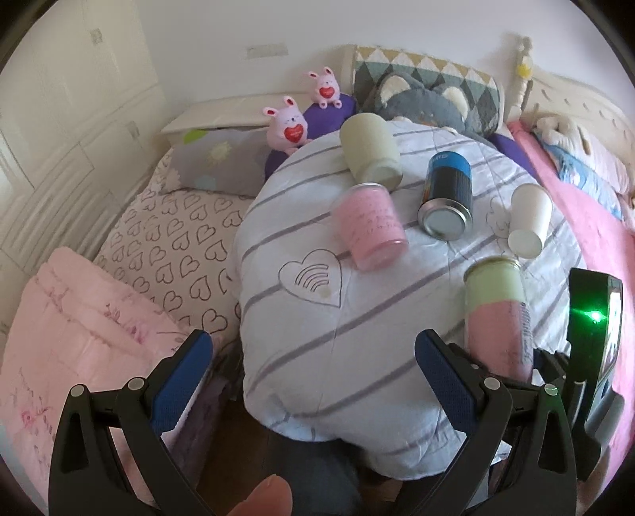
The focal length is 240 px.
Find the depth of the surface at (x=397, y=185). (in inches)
It's roughly 11.6 inches from the lens.
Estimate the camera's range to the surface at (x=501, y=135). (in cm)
Estimated at 67.8 centimeters.
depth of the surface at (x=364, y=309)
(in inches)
The camera is 8.7 inches from the surface at (x=364, y=309).
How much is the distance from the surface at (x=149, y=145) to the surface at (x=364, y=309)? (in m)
It comes to 1.947 meters.
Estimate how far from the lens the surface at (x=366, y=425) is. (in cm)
Roughly 16.9 centimeters.
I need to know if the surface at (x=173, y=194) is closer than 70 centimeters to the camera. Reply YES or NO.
NO
